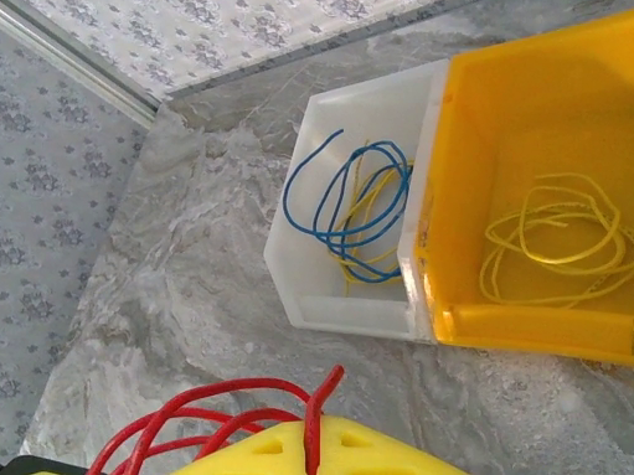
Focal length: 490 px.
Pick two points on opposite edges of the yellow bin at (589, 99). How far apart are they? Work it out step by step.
Physical span ≈ 18.2 cm
Edge pixels: (540, 350), (580, 25)
Span in pixels = sqrt((580 - 540)^2 + (350 - 25)^2) = 327 px
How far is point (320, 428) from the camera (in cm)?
8.6
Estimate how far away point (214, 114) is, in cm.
64.4
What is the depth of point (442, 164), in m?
0.29
